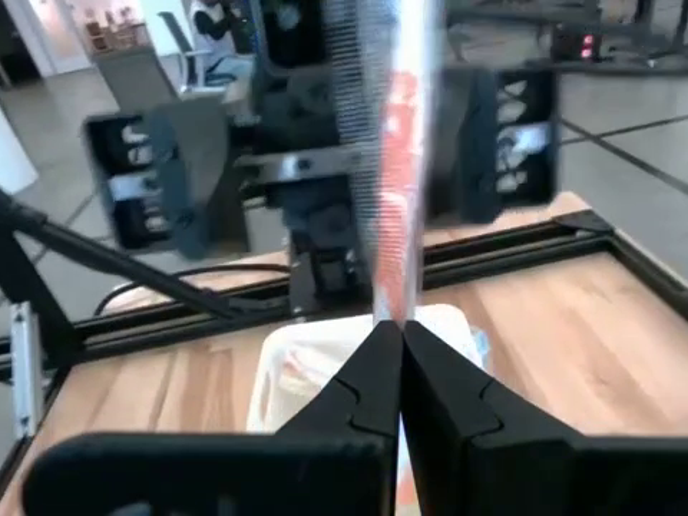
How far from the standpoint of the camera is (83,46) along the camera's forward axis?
17.145 ft

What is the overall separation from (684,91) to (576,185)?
182.0 cm

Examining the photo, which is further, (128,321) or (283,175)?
(128,321)

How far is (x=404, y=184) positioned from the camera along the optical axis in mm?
115

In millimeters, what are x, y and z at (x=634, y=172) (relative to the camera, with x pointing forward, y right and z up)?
(2563, 1636, 481)

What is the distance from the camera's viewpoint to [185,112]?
0.16 meters

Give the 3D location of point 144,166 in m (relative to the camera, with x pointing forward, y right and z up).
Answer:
(0.186, -0.079, 0.036)

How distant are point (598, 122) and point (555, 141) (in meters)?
3.64

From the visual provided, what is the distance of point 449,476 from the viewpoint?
67 millimetres

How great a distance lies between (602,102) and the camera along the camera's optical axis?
3553 mm

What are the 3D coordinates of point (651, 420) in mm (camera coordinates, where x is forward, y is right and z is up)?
(399, 272, -144)

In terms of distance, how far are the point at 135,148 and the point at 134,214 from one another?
26 mm

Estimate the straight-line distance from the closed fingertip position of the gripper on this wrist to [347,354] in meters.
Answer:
0.36

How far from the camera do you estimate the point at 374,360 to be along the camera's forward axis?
8.1cm

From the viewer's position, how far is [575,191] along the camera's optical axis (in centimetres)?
249.4

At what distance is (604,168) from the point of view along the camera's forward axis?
2661 millimetres

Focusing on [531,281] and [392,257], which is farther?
[531,281]

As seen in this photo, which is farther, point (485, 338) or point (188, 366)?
point (188, 366)

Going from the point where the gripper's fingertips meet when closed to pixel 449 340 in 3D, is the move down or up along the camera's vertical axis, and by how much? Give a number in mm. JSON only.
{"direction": "down", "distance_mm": 56}

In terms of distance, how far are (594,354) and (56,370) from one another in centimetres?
64.3

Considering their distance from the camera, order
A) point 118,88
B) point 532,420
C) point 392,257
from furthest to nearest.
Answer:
1. point 118,88
2. point 392,257
3. point 532,420

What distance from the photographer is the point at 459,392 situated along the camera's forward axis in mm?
70

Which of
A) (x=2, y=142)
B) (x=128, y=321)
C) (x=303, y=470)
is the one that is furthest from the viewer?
(x=2, y=142)

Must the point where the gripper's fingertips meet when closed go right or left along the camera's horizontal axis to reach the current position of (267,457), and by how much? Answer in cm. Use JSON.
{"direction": "left", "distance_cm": 1.9}

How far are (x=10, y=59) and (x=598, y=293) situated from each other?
6.54 m

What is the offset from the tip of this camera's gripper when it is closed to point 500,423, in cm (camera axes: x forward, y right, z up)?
(-4.9, 0.7, -0.2)

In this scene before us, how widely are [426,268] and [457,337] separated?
218mm
